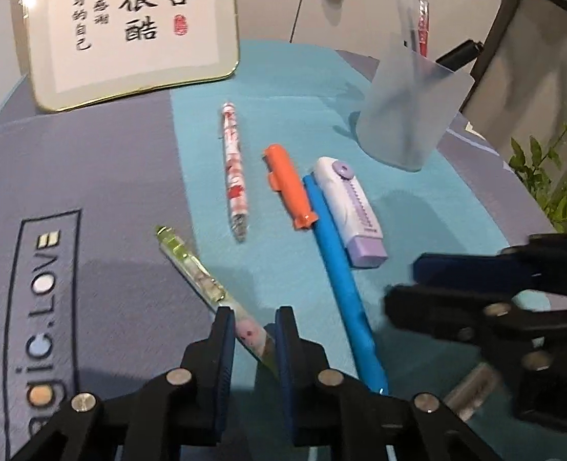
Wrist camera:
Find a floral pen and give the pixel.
234,170
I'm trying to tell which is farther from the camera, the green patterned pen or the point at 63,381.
the green patterned pen
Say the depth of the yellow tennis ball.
not in the image
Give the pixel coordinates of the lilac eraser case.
352,210
